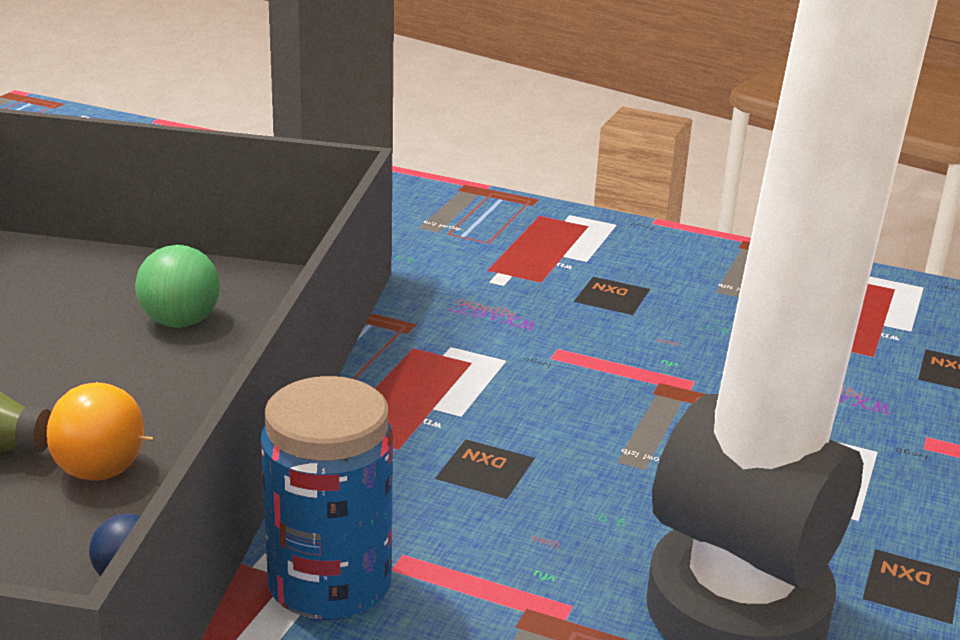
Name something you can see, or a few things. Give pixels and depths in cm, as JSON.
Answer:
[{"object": "ball", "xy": [177, 286], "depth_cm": 105.0}]

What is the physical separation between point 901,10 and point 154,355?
643 mm

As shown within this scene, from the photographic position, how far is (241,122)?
336.7 centimetres

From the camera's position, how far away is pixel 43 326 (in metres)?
1.08

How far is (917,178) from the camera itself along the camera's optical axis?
3218 mm

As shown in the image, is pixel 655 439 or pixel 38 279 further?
pixel 38 279

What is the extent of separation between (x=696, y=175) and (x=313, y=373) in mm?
2337

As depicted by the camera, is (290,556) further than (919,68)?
Yes

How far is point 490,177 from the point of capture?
3118 millimetres

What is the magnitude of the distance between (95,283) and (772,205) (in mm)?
670

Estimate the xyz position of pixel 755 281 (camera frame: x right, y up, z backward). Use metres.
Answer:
(0.146, 0.020, -0.707)

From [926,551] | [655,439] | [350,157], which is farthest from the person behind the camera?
[350,157]

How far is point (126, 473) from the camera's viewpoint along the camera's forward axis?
0.91 meters

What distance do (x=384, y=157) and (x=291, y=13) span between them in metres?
0.90

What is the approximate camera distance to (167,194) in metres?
1.19

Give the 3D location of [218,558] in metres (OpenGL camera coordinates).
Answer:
(-0.155, -0.141, -0.792)

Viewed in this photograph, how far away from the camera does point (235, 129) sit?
3.32m

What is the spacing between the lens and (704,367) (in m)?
1.07
